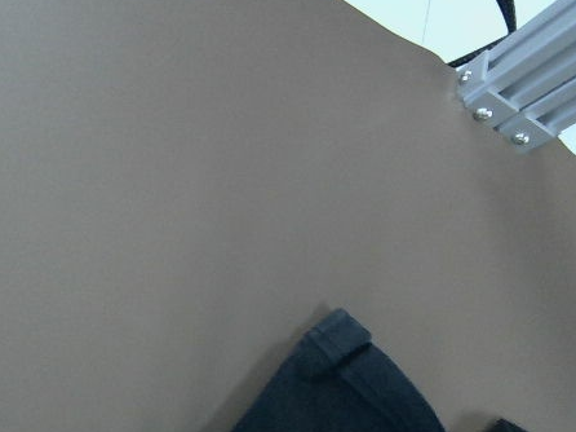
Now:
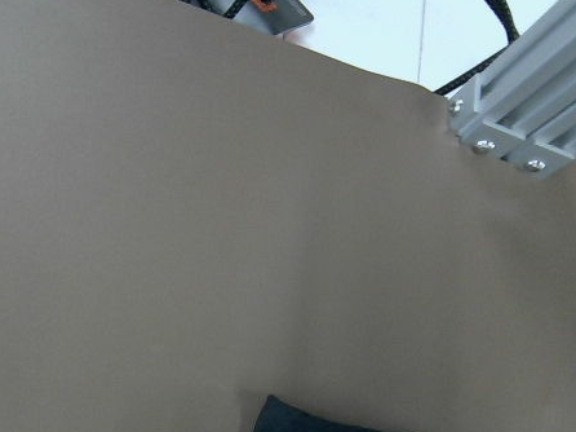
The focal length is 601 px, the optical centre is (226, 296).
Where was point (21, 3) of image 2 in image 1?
out of view
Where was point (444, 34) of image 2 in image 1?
[447, 29]
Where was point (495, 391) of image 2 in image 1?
[472, 314]
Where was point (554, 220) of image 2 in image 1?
[529, 189]
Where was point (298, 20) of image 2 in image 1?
out of view
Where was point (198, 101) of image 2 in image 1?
[255, 26]
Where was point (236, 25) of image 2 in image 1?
out of view
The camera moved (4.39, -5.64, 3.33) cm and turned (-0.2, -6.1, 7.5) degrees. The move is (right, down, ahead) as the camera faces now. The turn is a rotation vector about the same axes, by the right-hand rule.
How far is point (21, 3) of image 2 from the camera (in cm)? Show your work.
Same point in image 1: out of view, so can't triangulate
Depth ≈ 27.3 cm
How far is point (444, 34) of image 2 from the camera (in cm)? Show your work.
Same point in image 1: (447, 29)
Lens distortion: small
Corrected for the turn = (447, 29) rotated by (0.2, 6.1, -7.5) degrees = (484, -17)
Parallax in y = -17 - 34 = -51 px
Pixels from centre = -17 - 296 = -313 px
Depth = (focal length × move down - pixels from centre × move ahead) / parallax = (601 × (-5.64) - (-313) × 3.33) / (-51) = (-3389.64 - (-1042.29)) / (-51) = -2347.35 / (-51) = 46.0 cm
